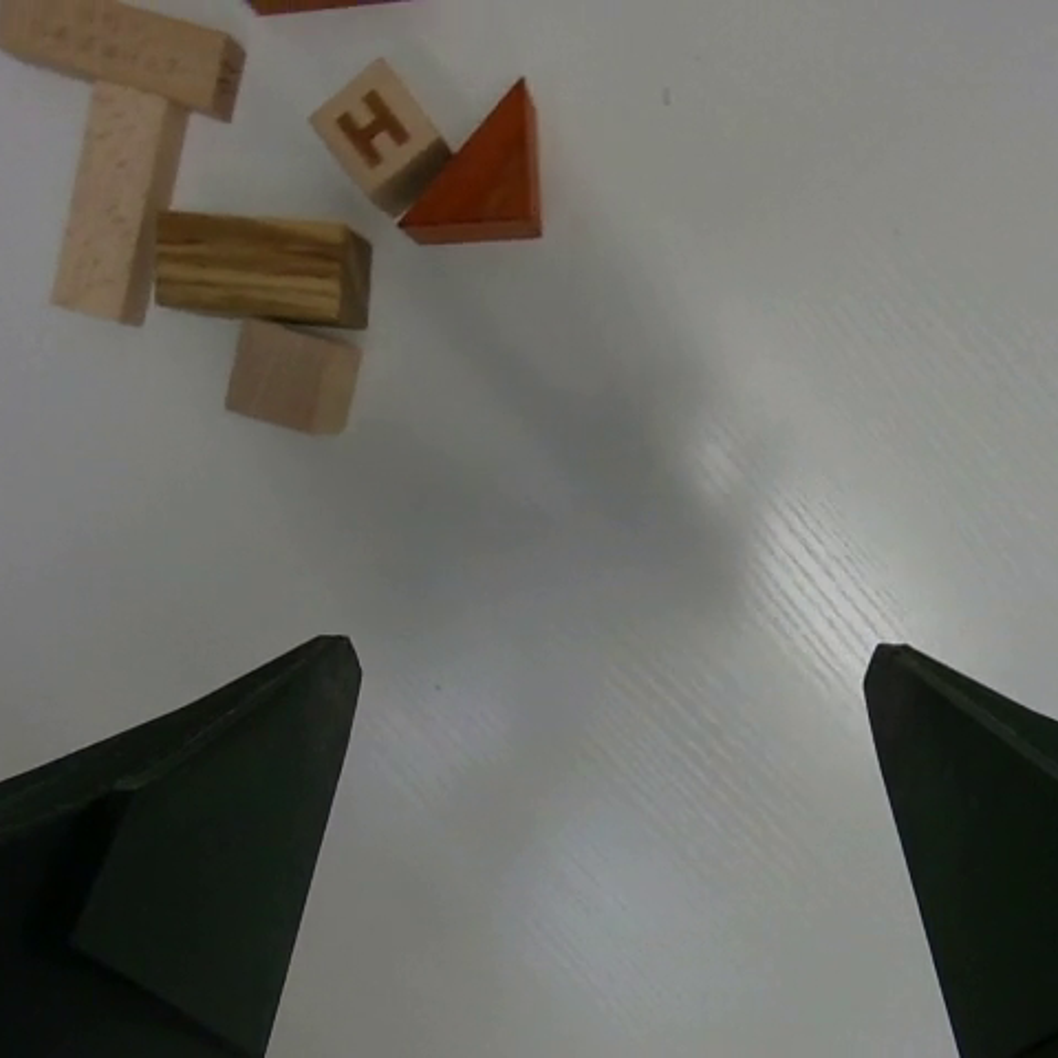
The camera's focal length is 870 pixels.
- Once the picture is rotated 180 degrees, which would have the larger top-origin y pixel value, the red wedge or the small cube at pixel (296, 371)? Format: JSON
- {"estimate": "the red wedge"}
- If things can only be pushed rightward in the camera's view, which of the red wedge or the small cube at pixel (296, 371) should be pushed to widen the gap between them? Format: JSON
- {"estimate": "the red wedge"}
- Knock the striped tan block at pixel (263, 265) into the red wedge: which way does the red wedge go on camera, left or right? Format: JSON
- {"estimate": "right"}
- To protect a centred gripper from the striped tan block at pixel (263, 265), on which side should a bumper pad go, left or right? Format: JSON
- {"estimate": "left"}
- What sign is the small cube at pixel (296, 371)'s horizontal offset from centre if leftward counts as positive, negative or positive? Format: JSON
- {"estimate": "positive"}
